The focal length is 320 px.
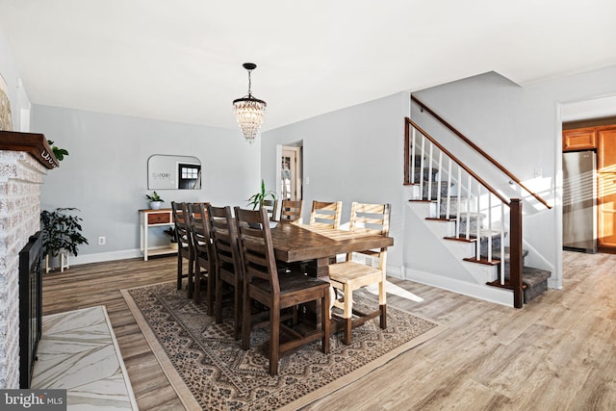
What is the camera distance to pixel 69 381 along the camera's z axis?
1.90m

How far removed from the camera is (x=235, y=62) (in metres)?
3.13

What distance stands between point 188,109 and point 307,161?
2.06 m

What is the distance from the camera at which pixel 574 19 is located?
2.34 meters

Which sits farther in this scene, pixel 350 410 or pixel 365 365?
pixel 365 365

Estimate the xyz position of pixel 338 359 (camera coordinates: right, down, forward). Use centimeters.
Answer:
(20, 101, 211)

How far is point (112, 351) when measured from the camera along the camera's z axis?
2.24 m

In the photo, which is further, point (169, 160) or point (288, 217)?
point (169, 160)

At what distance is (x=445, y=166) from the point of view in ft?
15.5

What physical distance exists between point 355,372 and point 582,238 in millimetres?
5966

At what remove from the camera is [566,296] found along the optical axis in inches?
132

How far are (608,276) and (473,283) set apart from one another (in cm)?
220

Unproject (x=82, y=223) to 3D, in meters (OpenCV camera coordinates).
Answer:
(-3.45, 0.28, 4.93)

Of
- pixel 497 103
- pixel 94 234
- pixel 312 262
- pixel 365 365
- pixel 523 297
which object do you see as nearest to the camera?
pixel 365 365

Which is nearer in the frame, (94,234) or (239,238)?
(239,238)

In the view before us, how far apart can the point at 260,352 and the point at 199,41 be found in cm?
249

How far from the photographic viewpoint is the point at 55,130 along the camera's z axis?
4.71 meters

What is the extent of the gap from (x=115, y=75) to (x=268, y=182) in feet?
11.4

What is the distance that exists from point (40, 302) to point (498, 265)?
13.3ft

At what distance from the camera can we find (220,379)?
1896 mm

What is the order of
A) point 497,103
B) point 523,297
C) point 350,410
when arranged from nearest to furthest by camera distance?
point 350,410
point 523,297
point 497,103

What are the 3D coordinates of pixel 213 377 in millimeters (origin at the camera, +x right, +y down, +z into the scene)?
(-563, 1023, 1918)

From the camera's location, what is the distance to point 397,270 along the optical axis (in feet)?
13.6
